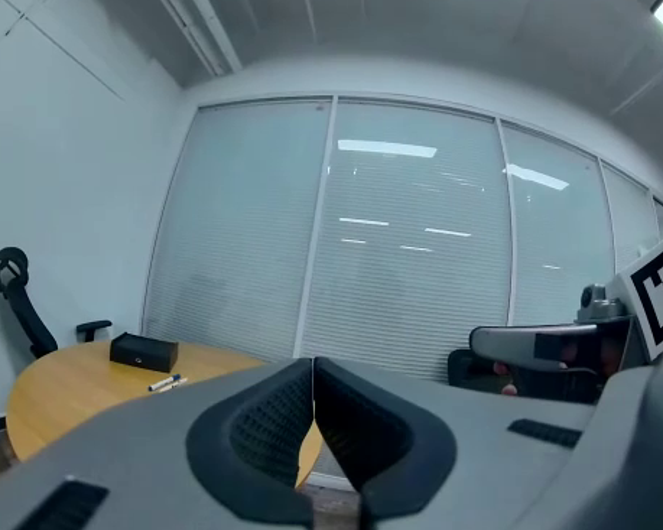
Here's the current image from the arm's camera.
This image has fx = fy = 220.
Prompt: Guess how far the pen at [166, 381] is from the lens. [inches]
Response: 24.7 in

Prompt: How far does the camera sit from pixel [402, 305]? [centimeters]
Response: 119.5 cm

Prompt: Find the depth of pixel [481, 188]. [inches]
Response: 48.7 in

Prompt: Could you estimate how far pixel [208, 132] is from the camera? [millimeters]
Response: 1435 mm

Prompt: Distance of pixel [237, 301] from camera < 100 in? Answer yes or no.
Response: yes

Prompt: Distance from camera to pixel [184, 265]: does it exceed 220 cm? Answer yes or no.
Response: no

